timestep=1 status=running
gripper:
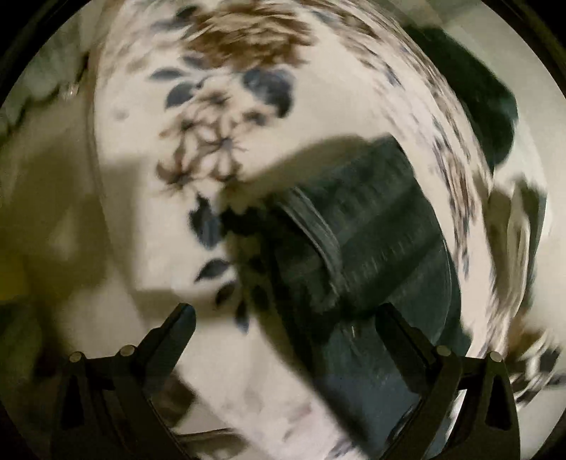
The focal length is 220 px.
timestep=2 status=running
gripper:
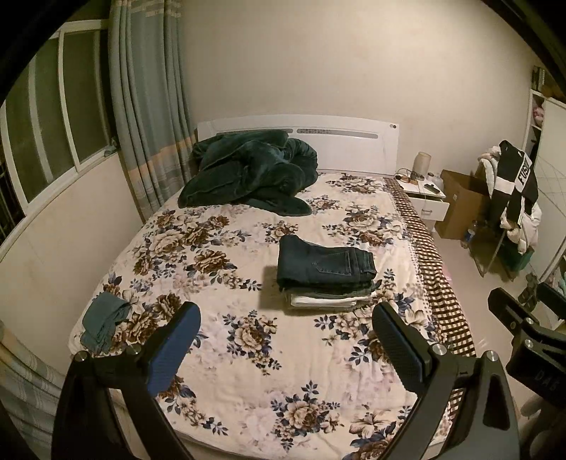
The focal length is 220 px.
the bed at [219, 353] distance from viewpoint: 61.5 cm.
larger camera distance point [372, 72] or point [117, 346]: Point [372, 72].
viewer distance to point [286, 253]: 73.1 cm.
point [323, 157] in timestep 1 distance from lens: 14.4 cm.
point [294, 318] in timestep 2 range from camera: 71.8 cm.
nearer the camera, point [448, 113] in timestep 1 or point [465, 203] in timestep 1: Point [465, 203] in timestep 1.
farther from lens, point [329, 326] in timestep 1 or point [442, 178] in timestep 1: Point [442, 178] in timestep 1.
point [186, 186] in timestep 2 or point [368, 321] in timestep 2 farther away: Point [186, 186] in timestep 2.
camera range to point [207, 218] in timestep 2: 118.6 cm.
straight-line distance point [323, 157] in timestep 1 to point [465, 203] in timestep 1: 26.3 cm.
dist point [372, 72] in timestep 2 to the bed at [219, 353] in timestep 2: 207.6 cm.
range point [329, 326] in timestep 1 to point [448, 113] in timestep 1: 52.5 cm.
